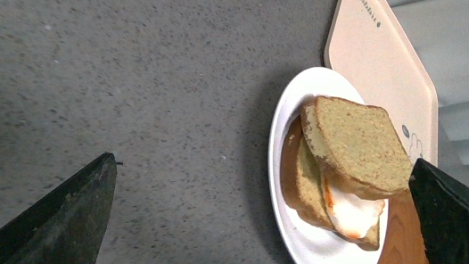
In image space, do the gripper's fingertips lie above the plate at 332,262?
yes
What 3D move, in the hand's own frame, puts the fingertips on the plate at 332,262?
right 9.0 cm, then down 23.4 cm, then forward 13.8 cm
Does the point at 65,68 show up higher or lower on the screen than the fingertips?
higher
